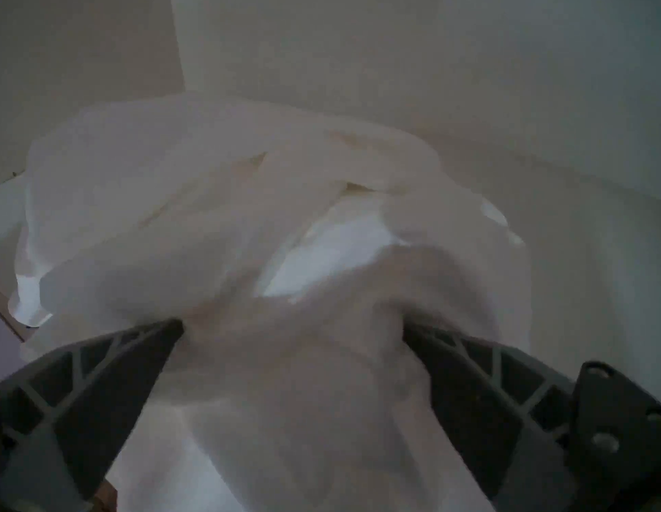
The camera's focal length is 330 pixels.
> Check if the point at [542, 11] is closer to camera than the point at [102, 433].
No.
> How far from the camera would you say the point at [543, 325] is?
Roughly 252 mm.
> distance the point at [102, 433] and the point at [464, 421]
Roughly 85 mm.
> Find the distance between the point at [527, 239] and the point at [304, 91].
Roughly 422 mm.
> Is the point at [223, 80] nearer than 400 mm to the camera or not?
No.
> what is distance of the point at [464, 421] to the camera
Roughly 80 mm.
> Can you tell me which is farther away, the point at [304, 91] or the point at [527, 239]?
The point at [304, 91].
